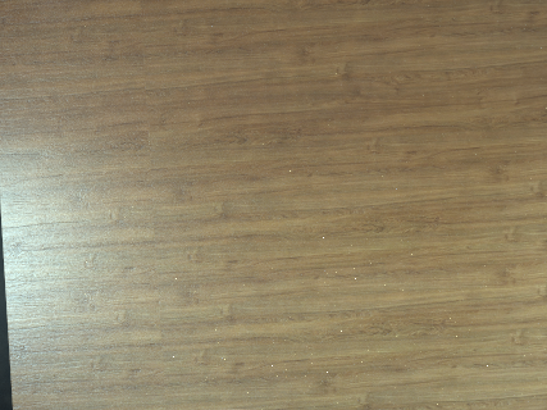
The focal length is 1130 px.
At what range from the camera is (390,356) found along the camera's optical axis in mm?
7802

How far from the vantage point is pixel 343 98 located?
7.93 metres

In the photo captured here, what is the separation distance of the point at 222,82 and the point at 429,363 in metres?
2.43

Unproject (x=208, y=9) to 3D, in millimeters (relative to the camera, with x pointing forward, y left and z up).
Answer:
(8069, 447, 1360)

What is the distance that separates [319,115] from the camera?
7942mm

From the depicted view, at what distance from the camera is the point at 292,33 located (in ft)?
26.2

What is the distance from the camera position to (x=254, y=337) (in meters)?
7.91

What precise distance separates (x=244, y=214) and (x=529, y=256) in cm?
201

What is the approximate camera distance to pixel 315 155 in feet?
26.0

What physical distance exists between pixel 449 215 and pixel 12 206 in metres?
3.06

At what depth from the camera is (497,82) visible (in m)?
7.82

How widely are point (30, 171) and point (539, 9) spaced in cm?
373

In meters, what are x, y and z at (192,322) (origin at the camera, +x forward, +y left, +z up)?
(7.97, 0.56, -0.82)

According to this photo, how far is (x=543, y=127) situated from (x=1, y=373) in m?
4.19

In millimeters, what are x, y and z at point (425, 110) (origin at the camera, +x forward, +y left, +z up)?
(7863, -1061, 654)

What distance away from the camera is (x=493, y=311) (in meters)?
7.74

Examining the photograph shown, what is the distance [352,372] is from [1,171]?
2.83 m

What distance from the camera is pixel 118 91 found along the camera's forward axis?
26.6 feet
